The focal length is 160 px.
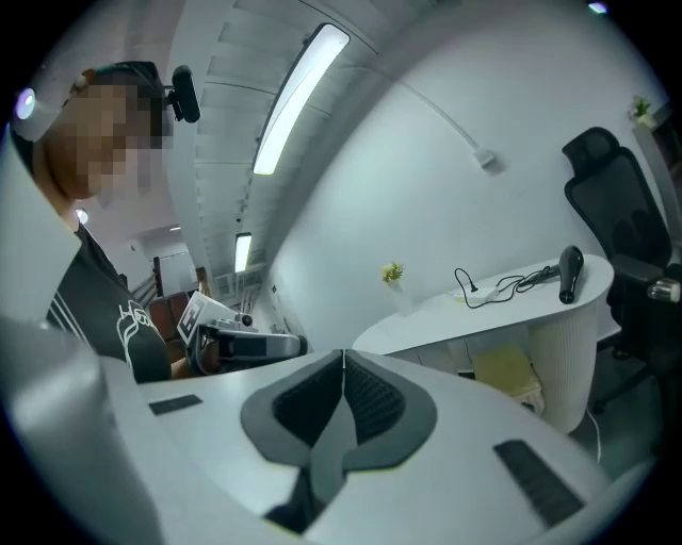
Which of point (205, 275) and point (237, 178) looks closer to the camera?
point (237, 178)

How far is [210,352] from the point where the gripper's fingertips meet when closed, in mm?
164

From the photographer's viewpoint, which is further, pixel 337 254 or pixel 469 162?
pixel 337 254

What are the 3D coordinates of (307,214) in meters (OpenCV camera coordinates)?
(-0.426, -0.700, 1.870)

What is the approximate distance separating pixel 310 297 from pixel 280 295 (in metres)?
1.203

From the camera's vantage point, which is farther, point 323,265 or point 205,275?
point 205,275

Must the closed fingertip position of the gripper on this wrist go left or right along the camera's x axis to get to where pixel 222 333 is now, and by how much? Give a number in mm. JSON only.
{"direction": "left", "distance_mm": 131}

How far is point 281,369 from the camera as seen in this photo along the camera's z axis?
0.249 feet

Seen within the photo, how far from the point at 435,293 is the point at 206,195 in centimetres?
247.2

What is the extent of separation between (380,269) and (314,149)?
1.482 metres

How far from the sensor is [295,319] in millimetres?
2980

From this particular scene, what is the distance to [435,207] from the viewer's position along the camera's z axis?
89.2 cm

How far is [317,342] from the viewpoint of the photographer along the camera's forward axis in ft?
8.399

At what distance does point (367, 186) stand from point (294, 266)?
1.656 m

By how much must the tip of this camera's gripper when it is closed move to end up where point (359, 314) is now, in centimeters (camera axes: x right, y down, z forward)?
(18.5, 39.2, 153.5)

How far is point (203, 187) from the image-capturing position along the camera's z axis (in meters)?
1.316

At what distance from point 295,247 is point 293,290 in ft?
2.620

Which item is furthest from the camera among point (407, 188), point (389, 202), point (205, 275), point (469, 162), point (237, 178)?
point (205, 275)

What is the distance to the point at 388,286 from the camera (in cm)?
99.7

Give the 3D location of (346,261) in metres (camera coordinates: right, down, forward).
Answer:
(0.043, -0.105, 1.581)

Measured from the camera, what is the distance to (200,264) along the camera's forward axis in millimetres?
2162

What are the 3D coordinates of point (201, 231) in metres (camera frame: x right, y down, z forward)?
(-1.917, -0.553, 1.755)

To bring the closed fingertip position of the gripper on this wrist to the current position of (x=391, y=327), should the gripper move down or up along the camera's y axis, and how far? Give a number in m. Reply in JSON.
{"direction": "down", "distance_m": 0.277}

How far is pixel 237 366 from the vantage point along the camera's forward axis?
14.9cm

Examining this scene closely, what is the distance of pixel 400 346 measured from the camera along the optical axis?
0.627 metres

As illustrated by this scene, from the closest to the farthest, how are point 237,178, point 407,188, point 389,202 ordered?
point 407,188 < point 389,202 < point 237,178

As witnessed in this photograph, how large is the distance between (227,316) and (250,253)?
137.67 inches
